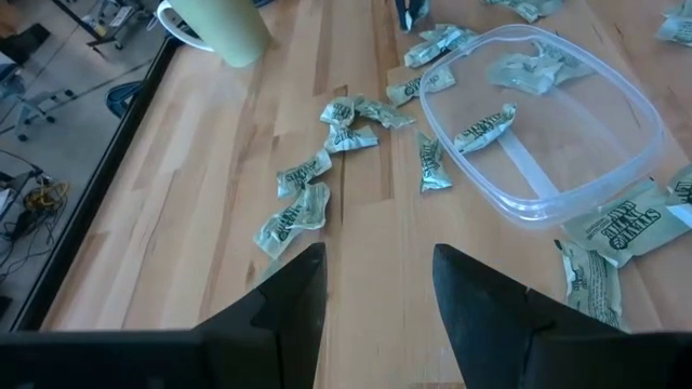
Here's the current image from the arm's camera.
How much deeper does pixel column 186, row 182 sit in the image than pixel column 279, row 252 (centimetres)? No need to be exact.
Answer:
Something like 11 cm.
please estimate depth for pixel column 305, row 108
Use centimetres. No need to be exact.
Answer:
I'd say 38 cm.
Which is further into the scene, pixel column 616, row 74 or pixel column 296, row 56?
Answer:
Pixel column 296, row 56 is the more distant one.
